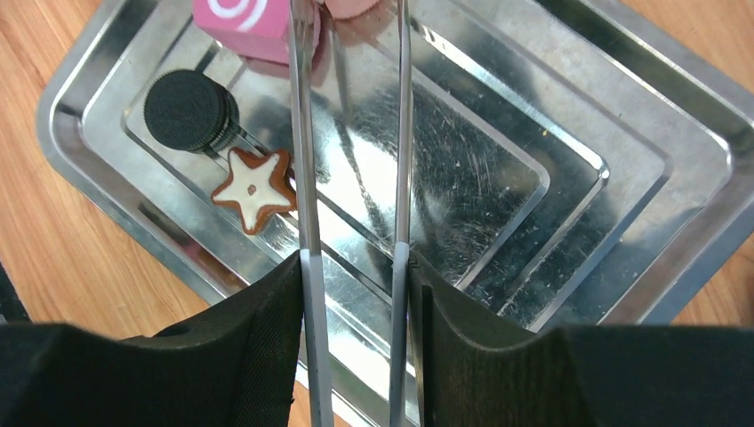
Which way should I slide the picture under the crop box to centre the star, right or left? Right.
If the star were pushed to the left in the image, would it end up nearer the photo's centre? No.
